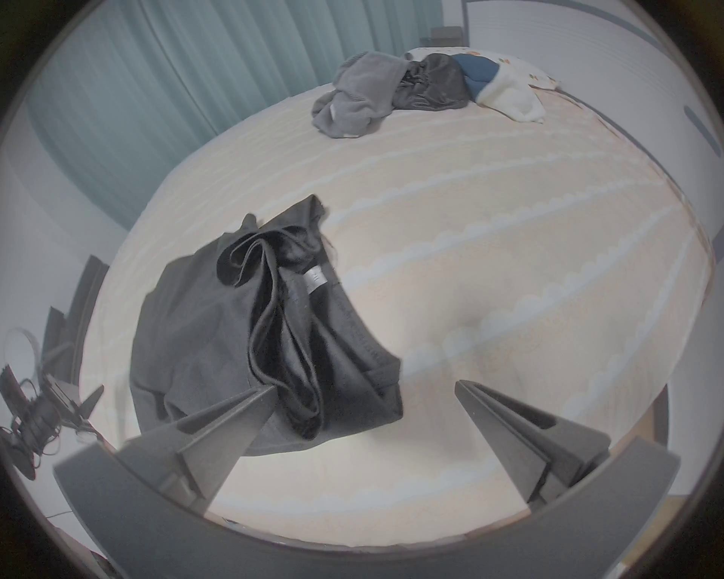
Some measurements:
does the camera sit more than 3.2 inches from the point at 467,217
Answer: Yes.
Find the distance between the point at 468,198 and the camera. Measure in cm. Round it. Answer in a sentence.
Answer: From the viewpoint of this photo, the point at 468,198 is 16 centimetres away.
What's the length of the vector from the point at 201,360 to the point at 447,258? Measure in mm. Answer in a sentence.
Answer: The point at 201,360 and the point at 447,258 sit about 220 millimetres from each other.
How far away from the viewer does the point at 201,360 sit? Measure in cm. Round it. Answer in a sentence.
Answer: In this image, the depth of the point at 201,360 is roughly 13 centimetres.
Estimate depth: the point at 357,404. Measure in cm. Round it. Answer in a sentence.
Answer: From where the picture was taken, the point at 357,404 is about 11 centimetres away.
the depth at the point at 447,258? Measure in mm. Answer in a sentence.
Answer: The camera sees the point at 447,258 at a depth of 143 millimetres.
